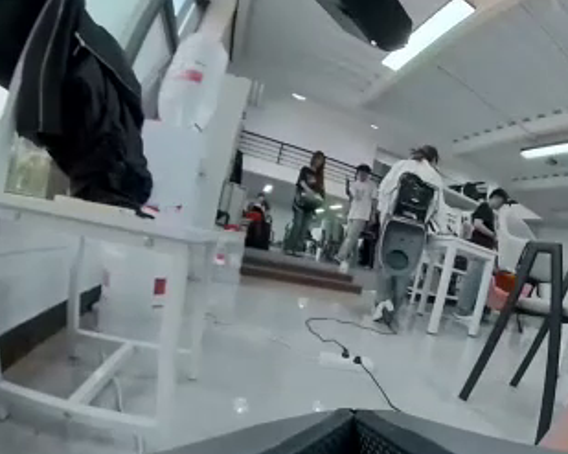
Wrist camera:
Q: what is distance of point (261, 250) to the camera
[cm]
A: 411 cm
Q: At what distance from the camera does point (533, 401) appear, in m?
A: 0.76 m
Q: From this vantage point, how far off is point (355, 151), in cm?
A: 513 cm
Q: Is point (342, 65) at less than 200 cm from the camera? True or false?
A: False
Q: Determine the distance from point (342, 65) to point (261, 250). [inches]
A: 115 in
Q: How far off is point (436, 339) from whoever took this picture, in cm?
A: 171 cm
